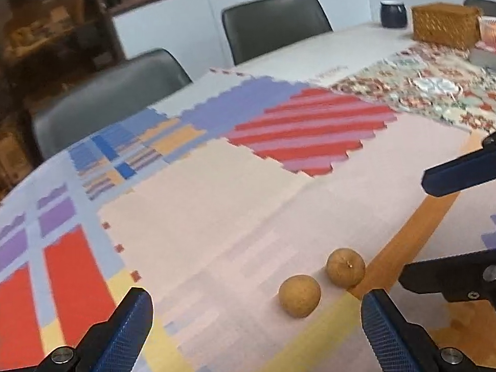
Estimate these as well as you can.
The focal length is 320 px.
1. Does `assert z(the small round brown fruit at <298, 294>) >= z(the dark mug)` pass, with z the distance along the camera's optical axis?
no
2. Which appears later when sweeping across the photo from right to left, the small round brown fruit at <298, 294> or the dark mug?
the small round brown fruit
3. For an observer way out past the small round brown fruit at <298, 294> and the dark mug, facing the camera, which would be the background object, the dark mug or the small round brown fruit at <298, 294>?
the small round brown fruit
4. If I want to set a napkin beside the dark mug on the side facing the small round brown fruit at <298, 294>, which side of the dark mug is that in the image, left or right?
left
5. Would the test x > width / 2 evaluate to true for the wicker basket at <443, 24>?
yes
